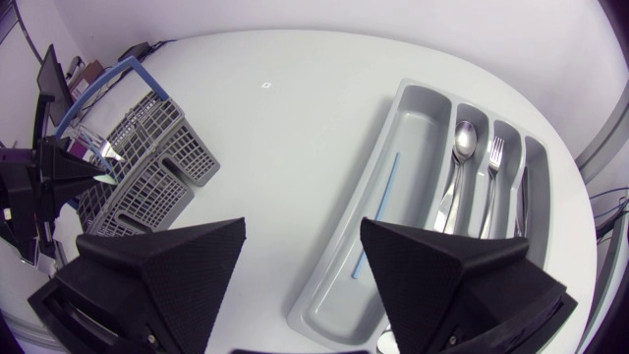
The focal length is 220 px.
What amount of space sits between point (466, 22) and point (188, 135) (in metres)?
0.612

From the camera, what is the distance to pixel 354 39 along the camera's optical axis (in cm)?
48.4

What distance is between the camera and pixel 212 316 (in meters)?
0.069

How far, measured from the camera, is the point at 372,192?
269 millimetres

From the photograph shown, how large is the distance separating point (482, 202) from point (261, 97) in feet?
1.326

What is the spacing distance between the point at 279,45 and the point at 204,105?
0.250 meters

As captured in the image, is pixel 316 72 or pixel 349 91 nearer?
pixel 349 91

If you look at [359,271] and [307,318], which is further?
[359,271]

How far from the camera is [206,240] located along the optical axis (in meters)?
0.070

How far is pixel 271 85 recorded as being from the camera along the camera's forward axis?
42.7cm

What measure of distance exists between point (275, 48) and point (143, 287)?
1.894 feet

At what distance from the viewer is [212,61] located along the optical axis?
54.6 cm

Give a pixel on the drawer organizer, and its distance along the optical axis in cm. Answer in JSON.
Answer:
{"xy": [418, 117], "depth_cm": 32.4}

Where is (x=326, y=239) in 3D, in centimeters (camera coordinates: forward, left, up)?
(25.5, -2.5, -8.7)

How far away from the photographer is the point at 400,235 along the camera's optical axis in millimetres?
69

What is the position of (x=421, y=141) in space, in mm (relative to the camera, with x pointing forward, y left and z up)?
(302, -173, 37)

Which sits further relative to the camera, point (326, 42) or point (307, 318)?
point (326, 42)

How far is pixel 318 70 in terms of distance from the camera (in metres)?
0.429
